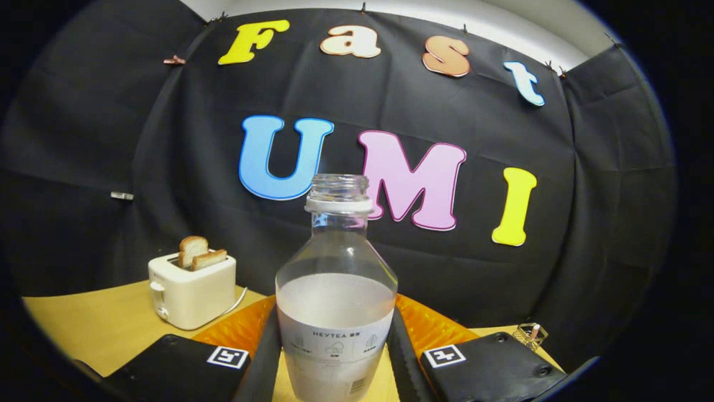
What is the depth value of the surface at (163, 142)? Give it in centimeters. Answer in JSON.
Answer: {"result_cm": 74.0}
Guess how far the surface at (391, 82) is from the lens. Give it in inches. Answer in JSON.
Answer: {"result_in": 27.6}
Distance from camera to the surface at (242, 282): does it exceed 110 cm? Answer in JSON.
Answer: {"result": false}
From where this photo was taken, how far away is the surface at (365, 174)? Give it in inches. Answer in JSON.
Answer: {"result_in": 27.1}
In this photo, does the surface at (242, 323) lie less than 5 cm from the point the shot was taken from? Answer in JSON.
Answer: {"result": false}
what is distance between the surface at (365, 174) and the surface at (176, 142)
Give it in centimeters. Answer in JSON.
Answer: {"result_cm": 78.6}
